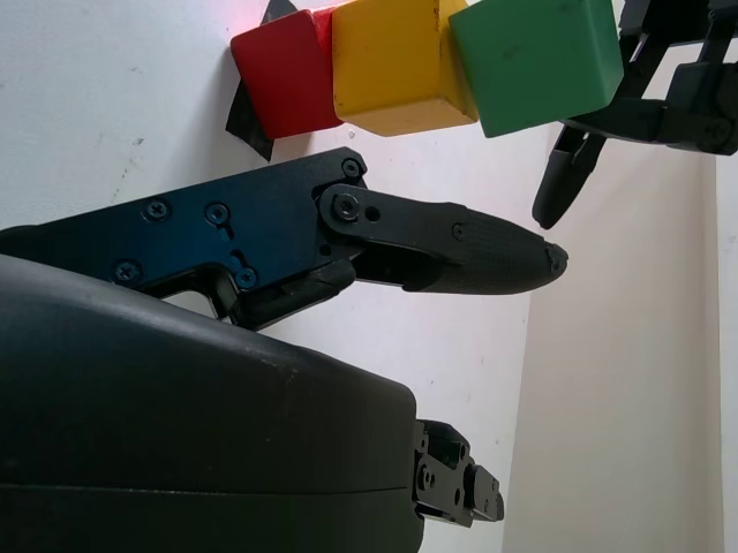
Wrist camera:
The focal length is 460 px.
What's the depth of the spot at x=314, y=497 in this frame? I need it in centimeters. Roughly 6.9 centimeters
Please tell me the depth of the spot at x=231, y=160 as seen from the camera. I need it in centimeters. Roughly 19.8 centimeters
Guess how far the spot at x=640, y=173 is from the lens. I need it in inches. Roughly 25.8 inches
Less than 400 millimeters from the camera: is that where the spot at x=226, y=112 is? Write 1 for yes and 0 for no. 1
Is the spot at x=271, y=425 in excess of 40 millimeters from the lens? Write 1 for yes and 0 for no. 1
